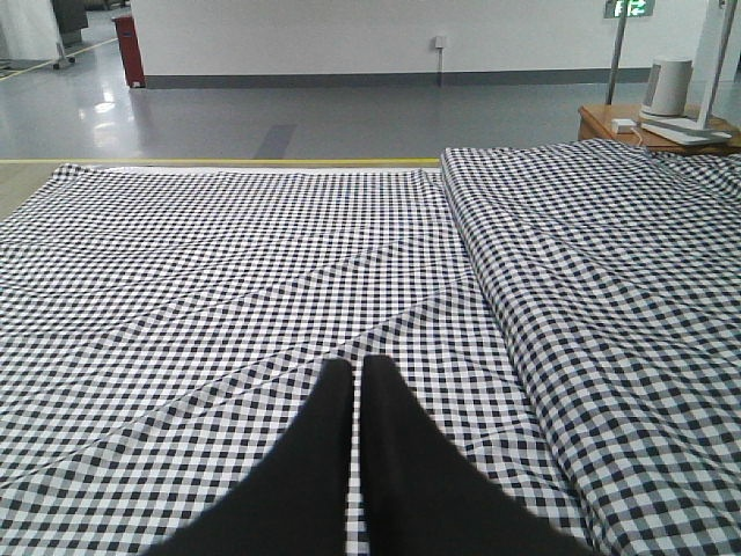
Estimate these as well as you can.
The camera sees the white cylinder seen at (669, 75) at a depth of 6 feet.
